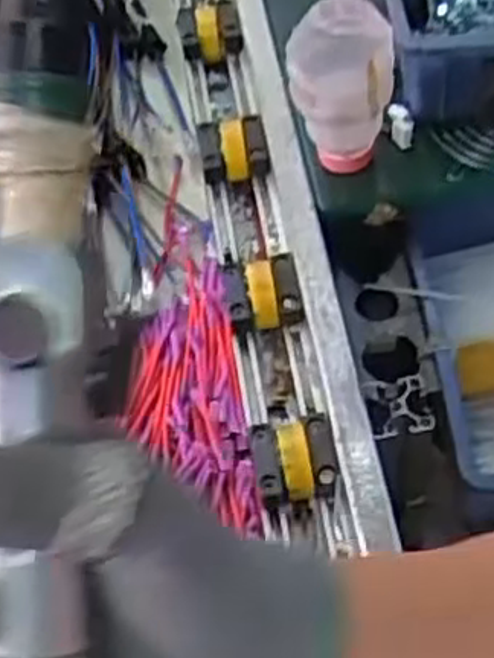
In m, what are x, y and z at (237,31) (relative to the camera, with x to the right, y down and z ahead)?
(-0.009, -0.254, 0.869)

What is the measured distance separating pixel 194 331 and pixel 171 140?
0.197 m

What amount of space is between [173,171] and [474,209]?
255 mm

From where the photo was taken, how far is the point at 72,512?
242 mm

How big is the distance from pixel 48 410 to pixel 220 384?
1.411 ft

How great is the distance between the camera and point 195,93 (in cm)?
87.9

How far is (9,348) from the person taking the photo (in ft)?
0.843

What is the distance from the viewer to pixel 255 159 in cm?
78.8

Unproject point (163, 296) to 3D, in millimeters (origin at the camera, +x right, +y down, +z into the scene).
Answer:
(-63, -24, 759)

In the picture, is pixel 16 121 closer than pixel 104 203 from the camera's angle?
Yes

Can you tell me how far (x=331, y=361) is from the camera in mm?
629

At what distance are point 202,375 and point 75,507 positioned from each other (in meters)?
0.462

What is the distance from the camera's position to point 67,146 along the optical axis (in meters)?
0.261

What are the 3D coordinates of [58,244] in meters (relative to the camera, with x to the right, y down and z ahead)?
(-0.049, -0.022, 0.262)

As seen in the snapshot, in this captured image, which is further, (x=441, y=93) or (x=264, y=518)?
(x=441, y=93)

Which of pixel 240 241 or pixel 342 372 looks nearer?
pixel 342 372

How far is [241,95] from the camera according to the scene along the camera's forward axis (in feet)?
2.818

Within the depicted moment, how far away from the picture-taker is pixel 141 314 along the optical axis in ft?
2.471

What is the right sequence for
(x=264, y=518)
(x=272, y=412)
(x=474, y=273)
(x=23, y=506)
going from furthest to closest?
(x=474, y=273) → (x=272, y=412) → (x=264, y=518) → (x=23, y=506)

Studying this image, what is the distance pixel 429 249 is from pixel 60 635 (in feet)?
1.859

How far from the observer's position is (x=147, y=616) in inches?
10.42

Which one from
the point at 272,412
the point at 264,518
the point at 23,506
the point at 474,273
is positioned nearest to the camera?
the point at 23,506

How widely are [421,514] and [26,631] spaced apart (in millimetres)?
471
